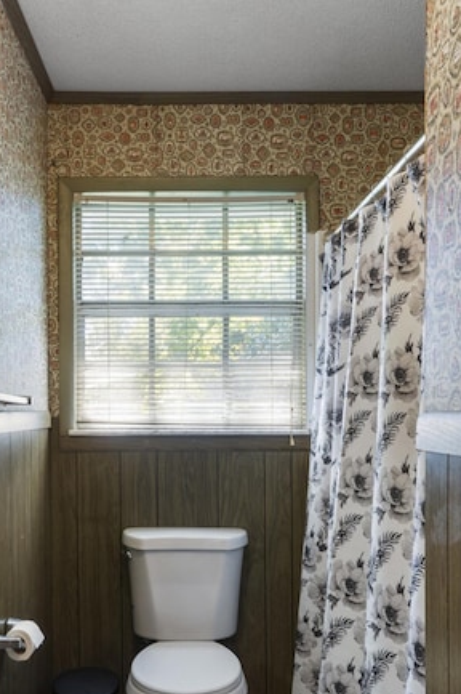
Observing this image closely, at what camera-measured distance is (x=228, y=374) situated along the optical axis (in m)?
2.88

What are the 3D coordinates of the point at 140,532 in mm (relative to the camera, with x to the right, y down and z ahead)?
(-332, 684, 2568)

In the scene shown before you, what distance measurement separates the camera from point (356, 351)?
2.08 metres

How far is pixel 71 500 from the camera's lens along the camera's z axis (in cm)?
273

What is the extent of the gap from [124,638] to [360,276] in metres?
1.63

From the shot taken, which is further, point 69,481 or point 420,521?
point 69,481

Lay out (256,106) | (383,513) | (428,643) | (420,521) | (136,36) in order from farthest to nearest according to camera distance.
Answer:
(256,106)
(136,36)
(383,513)
(420,521)
(428,643)

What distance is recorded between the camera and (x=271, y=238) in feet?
9.69

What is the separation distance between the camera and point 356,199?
2957 millimetres

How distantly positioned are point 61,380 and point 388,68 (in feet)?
5.47

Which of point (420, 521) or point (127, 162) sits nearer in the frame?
point (420, 521)

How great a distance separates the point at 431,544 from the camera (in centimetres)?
118

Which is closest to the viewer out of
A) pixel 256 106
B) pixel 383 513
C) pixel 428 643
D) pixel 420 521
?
pixel 428 643

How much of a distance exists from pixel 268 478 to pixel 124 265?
1017mm

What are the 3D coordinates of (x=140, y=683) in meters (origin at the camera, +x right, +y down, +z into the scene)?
(-0.27, 1.02, 2.08)

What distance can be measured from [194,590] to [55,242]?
1.45 metres

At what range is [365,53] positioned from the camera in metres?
2.66

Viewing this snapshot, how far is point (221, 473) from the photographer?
2770mm

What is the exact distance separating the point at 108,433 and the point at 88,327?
432mm

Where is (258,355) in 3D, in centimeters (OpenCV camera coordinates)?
(11, 4, 291)

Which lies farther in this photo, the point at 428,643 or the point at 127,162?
the point at 127,162

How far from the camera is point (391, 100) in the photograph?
2.97m

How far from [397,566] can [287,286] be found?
1429 mm
